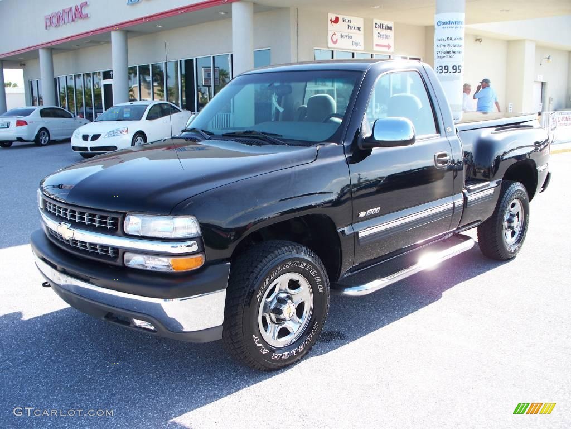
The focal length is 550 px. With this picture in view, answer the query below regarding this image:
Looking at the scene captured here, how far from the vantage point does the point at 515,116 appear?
5.64 meters

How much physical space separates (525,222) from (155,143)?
12.3 ft

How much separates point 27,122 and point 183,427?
751 inches

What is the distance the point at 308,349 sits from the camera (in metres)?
3.53

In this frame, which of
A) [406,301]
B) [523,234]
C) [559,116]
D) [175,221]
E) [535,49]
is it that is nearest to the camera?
[175,221]

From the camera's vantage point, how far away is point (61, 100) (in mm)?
28859

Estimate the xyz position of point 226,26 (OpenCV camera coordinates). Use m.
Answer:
(-2.00, -6.39, 18.72)

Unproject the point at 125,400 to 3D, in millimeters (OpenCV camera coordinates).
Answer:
(-897, 1038, 3074)

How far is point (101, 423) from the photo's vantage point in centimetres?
286

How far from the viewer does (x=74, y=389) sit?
125 inches

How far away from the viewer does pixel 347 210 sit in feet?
11.7

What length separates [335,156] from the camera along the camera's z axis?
3551 millimetres

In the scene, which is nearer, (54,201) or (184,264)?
(184,264)

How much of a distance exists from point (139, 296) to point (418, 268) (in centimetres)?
218

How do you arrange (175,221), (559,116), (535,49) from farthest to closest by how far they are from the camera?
(535,49), (559,116), (175,221)

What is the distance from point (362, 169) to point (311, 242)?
1.95 ft

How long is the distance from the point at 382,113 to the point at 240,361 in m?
2.09

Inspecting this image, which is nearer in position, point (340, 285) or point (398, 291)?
point (340, 285)

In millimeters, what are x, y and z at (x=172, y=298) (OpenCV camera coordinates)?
(-581, 429, 2811)

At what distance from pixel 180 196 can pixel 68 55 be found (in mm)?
27937

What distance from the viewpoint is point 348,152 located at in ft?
11.9

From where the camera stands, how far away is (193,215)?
2.84 meters

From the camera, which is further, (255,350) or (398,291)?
(398,291)
